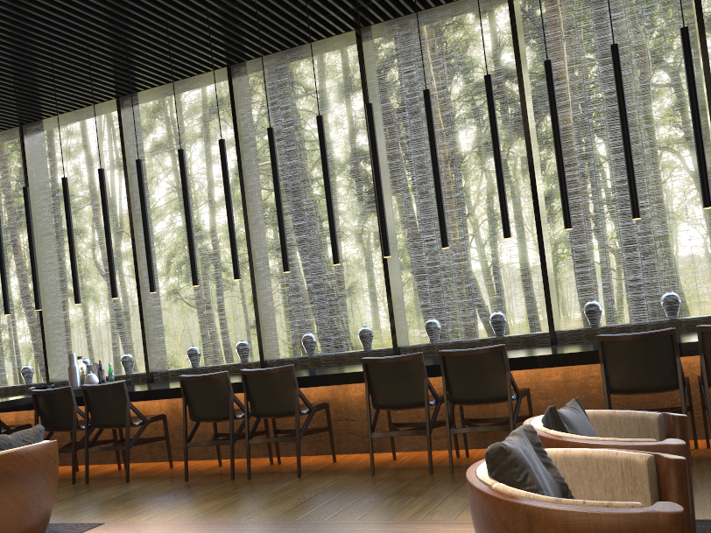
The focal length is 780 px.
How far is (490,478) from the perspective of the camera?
218 cm

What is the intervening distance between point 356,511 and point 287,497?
2.43ft

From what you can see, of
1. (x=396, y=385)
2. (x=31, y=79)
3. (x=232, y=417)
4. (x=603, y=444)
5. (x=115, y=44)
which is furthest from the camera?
(x=31, y=79)

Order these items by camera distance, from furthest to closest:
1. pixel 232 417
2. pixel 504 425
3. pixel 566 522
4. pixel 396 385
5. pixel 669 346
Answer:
pixel 232 417 → pixel 396 385 → pixel 504 425 → pixel 669 346 → pixel 566 522

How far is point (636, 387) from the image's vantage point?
482 cm

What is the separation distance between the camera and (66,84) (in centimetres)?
831

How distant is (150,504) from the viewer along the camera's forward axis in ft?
17.2

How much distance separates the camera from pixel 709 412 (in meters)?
4.57

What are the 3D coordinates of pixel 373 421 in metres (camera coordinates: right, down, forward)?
(0.13, 1.12, 5.53)

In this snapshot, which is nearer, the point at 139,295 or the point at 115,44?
the point at 115,44

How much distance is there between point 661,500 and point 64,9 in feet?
19.7

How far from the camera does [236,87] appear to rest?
835 centimetres

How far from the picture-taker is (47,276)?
9467 mm

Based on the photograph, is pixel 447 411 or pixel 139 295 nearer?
pixel 447 411

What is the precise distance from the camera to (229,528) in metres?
4.34

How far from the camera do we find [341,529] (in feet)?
13.3

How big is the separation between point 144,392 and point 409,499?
3.13 meters

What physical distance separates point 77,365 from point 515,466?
639 centimetres

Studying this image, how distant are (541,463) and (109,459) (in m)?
5.92

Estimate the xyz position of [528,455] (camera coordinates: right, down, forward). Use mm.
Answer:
(502, 550, 2236)

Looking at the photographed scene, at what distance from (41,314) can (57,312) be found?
25cm

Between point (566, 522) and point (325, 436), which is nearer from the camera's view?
point (566, 522)

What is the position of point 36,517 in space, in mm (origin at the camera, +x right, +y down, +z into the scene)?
(-1829, 1440, 4355)
